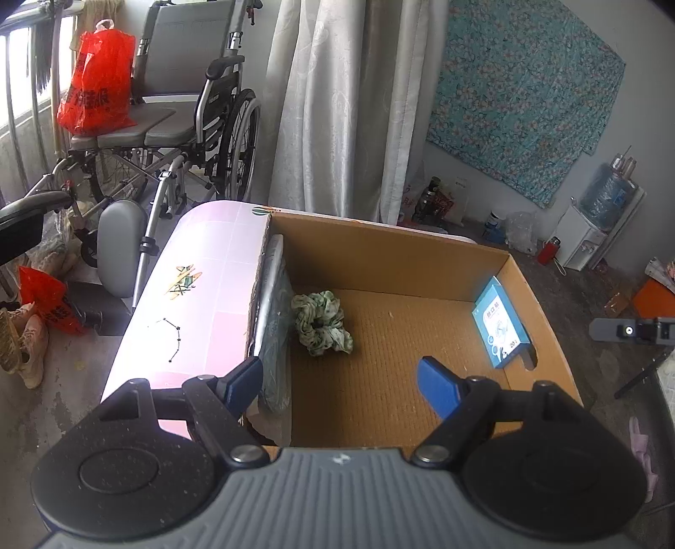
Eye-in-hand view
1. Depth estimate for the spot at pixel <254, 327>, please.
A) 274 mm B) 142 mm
A)
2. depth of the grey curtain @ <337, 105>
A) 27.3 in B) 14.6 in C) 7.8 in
A)
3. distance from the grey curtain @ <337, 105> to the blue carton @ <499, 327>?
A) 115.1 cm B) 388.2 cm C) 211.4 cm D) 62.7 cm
D)
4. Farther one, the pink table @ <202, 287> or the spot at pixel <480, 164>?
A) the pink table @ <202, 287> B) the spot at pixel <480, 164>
B)
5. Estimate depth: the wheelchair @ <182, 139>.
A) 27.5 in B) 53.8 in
A)
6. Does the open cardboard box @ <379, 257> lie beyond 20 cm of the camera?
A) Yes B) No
A)
